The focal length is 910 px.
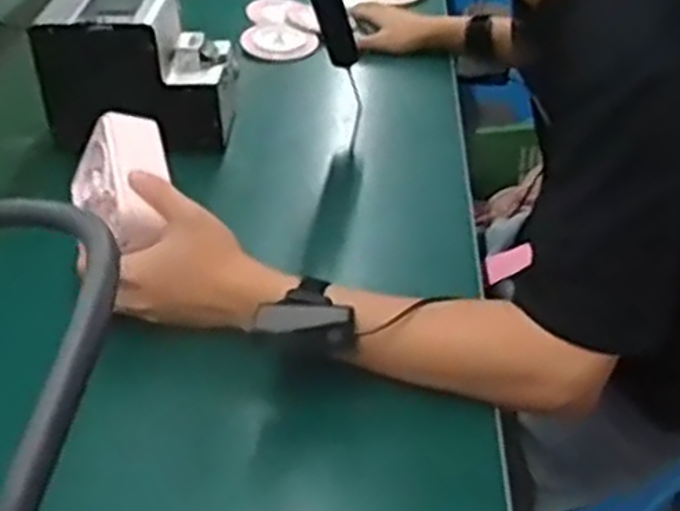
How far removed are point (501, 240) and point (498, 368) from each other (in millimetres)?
469

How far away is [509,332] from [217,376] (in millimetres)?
226

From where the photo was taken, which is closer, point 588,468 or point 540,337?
point 540,337

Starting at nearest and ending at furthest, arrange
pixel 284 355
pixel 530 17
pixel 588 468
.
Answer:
pixel 284 355 → pixel 530 17 → pixel 588 468

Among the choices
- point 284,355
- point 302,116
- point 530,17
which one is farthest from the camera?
point 302,116

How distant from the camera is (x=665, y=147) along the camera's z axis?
2.119ft

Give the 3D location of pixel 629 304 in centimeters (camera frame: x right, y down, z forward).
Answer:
(24.0, 4.1, 73.8)

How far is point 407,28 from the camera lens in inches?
46.55

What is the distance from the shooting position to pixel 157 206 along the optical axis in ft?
2.354

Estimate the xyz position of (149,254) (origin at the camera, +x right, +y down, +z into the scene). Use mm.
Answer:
(-145, -1, 713)

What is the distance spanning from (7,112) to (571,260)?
67.1 centimetres

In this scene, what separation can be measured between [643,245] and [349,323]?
243 mm

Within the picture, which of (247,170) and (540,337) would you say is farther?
(247,170)

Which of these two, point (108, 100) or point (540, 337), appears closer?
point (540, 337)

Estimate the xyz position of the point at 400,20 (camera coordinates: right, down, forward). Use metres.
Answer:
(0.082, -0.315, 1.213)

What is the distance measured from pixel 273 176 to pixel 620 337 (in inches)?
34.98

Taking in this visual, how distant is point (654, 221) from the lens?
2.220 ft

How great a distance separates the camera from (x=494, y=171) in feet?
5.803

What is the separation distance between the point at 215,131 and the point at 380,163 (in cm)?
35.1

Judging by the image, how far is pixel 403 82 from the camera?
1.231 meters

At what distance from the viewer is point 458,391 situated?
656 mm

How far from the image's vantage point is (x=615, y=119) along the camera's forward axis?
652mm

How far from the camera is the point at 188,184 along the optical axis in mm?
1018
